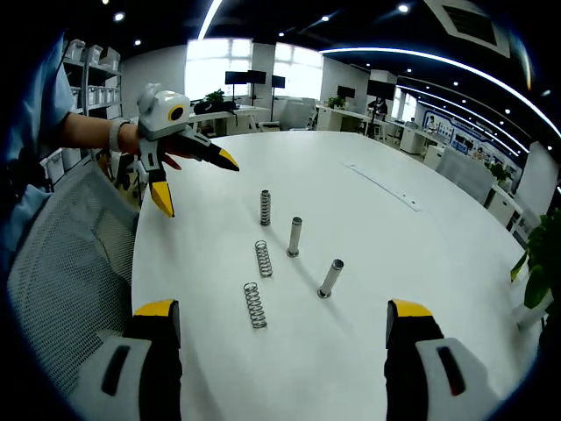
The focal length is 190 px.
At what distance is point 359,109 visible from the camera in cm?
513.6

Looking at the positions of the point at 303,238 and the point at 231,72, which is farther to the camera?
the point at 231,72

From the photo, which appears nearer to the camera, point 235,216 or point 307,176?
point 235,216

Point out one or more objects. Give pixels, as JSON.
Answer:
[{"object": "pale blue sleeve", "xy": [42, 89]}]

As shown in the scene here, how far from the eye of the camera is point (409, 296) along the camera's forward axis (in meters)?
0.199

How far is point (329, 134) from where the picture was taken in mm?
922

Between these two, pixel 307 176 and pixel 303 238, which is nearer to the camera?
pixel 303 238

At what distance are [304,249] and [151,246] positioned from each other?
9.50 inches

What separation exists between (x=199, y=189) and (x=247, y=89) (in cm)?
461.2

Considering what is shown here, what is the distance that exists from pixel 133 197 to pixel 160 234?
81.87 inches

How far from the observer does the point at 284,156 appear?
566mm

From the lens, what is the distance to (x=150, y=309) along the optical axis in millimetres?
76

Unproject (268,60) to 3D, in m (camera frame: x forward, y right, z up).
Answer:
(3.420, -0.388, 3.976)

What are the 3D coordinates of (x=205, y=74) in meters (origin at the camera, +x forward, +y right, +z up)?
(3.072, -1.828, 3.345)

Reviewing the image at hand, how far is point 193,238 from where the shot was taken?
0.862 ft

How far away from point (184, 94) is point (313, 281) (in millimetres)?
4746

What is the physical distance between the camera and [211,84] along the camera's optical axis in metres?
3.300

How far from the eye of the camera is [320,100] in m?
4.601
